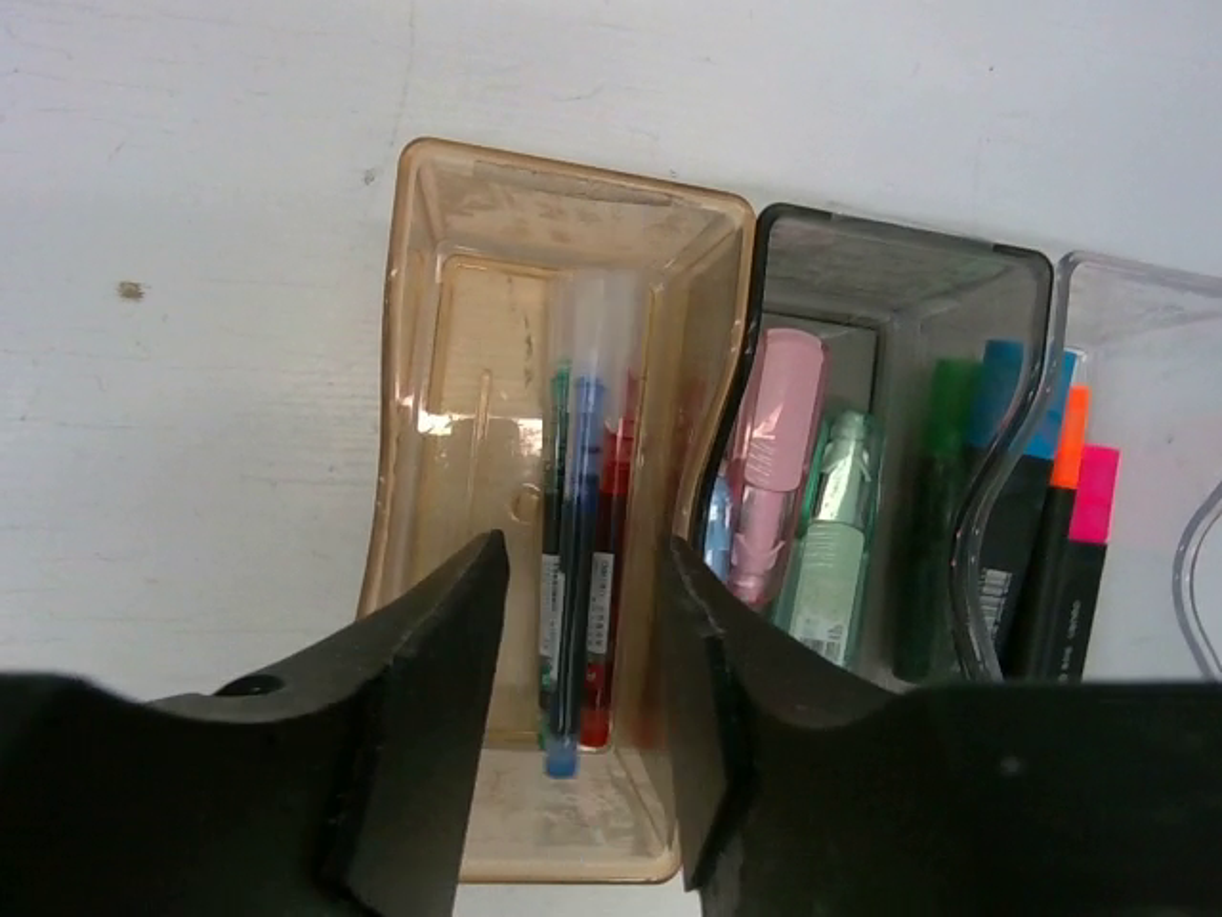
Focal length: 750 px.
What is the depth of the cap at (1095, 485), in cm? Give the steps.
Physical size ≈ 3.2 cm
Edge pixels: (1087, 541), (1102, 447)
Size in the image = √((1102 - 1087)² + (541 - 447)²) = 95 px
Depth = focal length × physical size / size in the image = 750 × 3.2 / 95 = 25.3 cm
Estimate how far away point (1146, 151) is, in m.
0.271
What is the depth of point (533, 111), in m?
0.227
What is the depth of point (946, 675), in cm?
22.7
